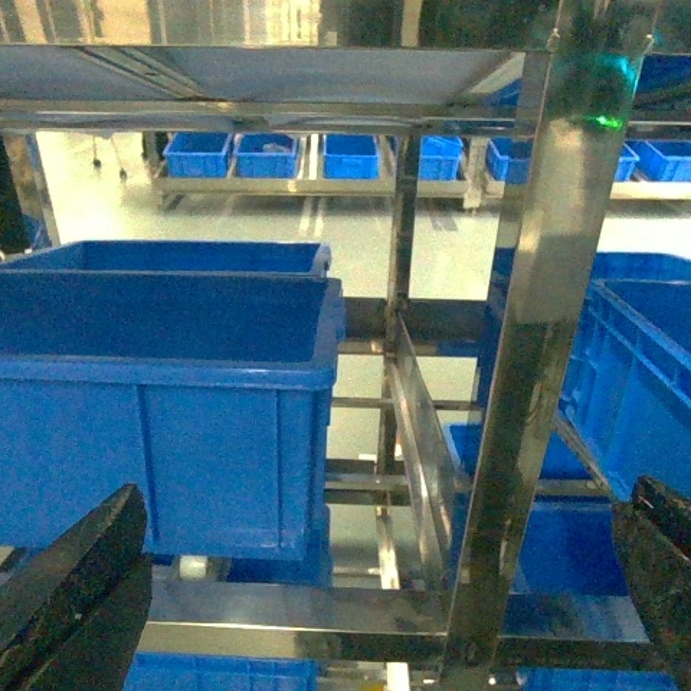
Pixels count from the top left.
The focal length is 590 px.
Lining my fingers up with the crate @ (x=28, y=392) takes a sideways move of 0.232 metres to the left.
Measured along the approach axis, the fingertips are short of the crate @ (x=28, y=392) by 0.279 metres.
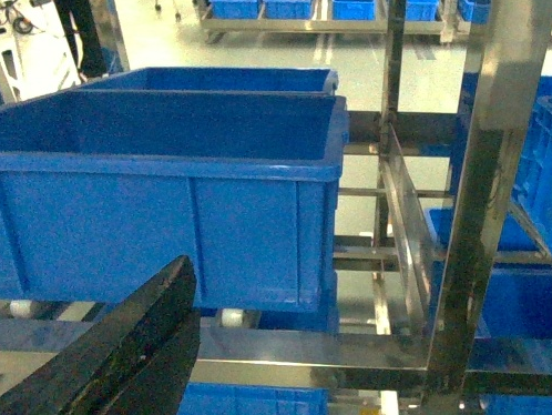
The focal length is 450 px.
Lining my fingers up with the crate @ (x=134, y=181) takes a sideways move of 0.202 metres to the left.
Measured along the approach axis, the fingertips are short of the crate @ (x=134, y=181) by 0.277 metres.
